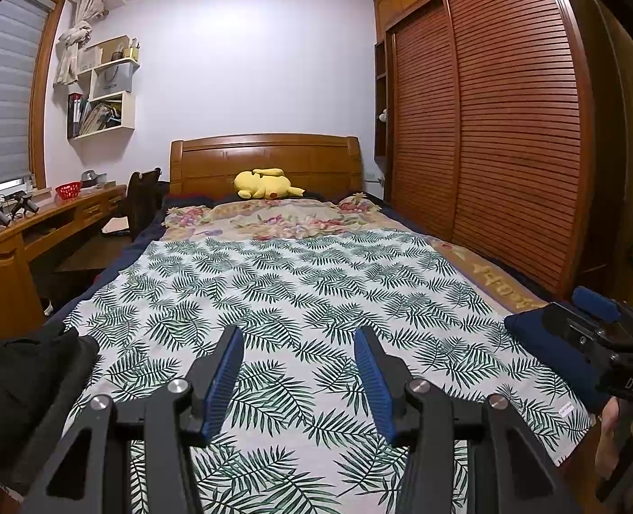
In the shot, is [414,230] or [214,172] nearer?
[414,230]

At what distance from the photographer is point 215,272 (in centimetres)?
85.8

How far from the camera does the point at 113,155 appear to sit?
1.692 meters

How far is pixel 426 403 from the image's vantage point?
7.0 centimetres

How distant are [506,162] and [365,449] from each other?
1.080 metres

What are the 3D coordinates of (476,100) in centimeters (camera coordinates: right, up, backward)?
(71.1, 68.3, -92.6)

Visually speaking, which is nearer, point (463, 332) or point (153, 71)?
point (463, 332)

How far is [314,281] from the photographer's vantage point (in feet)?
2.713

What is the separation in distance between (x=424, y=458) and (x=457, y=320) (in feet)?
2.271

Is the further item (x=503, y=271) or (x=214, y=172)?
(x=214, y=172)

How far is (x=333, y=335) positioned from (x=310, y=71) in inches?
81.58

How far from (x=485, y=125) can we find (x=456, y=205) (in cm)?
42.1

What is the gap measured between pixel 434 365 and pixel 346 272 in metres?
0.466

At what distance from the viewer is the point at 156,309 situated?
632mm

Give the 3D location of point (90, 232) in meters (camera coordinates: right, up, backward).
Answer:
(-1.448, 0.168, -1.344)

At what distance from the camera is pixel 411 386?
0.077 metres

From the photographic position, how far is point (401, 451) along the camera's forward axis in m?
0.304

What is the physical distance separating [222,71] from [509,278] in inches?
87.36

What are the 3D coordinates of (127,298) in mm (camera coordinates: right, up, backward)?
(-545, -118, -662)

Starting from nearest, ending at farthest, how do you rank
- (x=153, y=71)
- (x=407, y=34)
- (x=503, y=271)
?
(x=503, y=271) → (x=407, y=34) → (x=153, y=71)

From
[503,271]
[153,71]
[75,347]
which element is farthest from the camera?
[153,71]

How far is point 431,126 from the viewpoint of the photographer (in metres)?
1.323

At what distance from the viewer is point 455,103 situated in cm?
105.6
